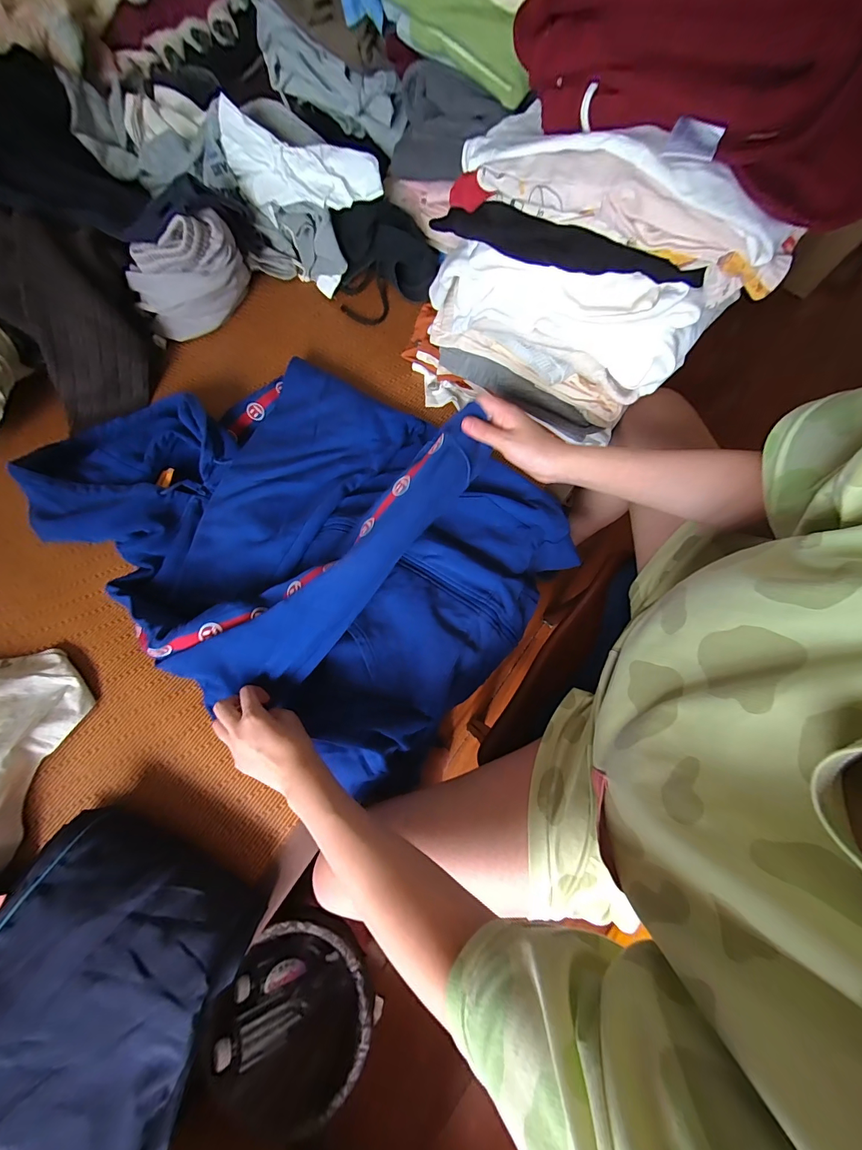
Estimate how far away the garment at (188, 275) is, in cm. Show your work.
Endpoints: (161, 234), (222, 326)
Real span ≈ 19.0 cm
Span in the image = √((222 − 161)² + (326 − 234)²) = 110 px
Focal length ≈ 370 px
Depth = focal length × real span ÷ span in the image = 370 × 19.0 ÷ 110 = 63.9 cm
